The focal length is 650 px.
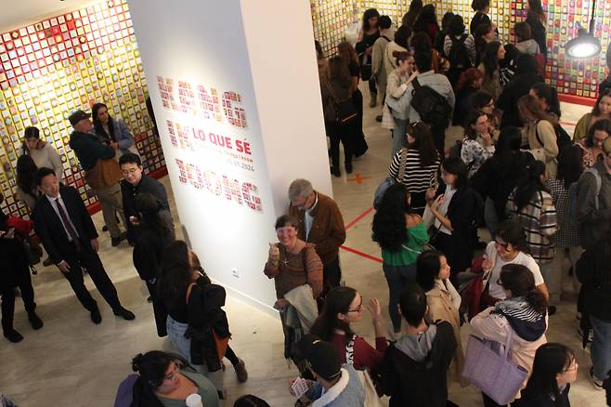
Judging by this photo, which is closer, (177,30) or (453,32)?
(177,30)

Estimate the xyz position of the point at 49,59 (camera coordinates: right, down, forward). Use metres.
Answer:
(-3.32, -1.86, 8.41)

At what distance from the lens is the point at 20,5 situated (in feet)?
26.6

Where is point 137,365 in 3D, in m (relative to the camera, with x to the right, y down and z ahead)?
(-1.02, 0.99, 3.95)

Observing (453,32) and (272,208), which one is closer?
(272,208)

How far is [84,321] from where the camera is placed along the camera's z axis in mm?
7121

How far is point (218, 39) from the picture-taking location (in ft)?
17.7

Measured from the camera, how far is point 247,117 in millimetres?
5562

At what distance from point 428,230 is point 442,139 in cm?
233

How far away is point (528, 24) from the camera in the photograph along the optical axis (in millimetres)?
8922

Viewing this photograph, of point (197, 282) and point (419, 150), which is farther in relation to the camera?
point (419, 150)

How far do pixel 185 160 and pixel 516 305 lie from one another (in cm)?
363

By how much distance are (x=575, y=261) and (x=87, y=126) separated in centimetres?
552

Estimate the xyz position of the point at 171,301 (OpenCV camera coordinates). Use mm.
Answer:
(-1010, 737, 4883)

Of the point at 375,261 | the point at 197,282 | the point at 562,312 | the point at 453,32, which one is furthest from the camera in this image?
the point at 453,32

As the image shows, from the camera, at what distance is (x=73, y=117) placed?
25.0ft

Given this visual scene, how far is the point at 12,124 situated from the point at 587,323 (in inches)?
276

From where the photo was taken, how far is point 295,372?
231 inches

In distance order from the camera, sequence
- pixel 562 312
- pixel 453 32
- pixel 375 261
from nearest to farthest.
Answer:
pixel 562 312, pixel 375 261, pixel 453 32

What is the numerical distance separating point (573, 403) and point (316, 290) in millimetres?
2212

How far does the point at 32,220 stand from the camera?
637 cm

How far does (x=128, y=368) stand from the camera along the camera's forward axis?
6.34 meters

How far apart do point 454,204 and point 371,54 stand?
5.27 meters
